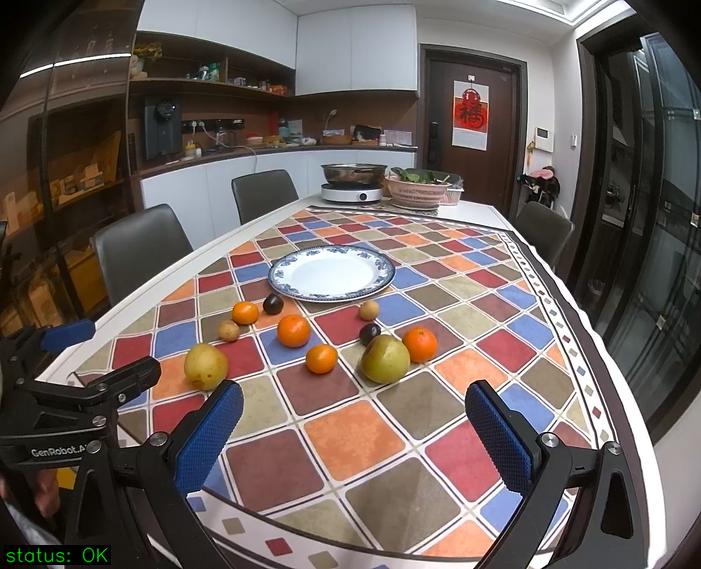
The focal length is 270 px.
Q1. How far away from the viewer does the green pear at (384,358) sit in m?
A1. around 0.245 metres

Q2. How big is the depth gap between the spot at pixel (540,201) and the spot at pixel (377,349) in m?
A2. around 1.436 metres

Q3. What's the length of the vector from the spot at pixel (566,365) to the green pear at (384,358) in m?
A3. around 0.260 metres

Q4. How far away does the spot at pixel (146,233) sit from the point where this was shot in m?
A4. around 0.732 metres

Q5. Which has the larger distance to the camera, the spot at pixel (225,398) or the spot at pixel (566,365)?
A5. the spot at pixel (566,365)

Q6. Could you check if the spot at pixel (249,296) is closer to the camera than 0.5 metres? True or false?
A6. true

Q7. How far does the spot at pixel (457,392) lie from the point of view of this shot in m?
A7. around 0.253 metres

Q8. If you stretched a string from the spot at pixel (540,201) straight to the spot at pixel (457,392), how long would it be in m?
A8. around 2.194 metres

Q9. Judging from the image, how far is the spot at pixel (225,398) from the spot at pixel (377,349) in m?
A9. around 0.173 metres

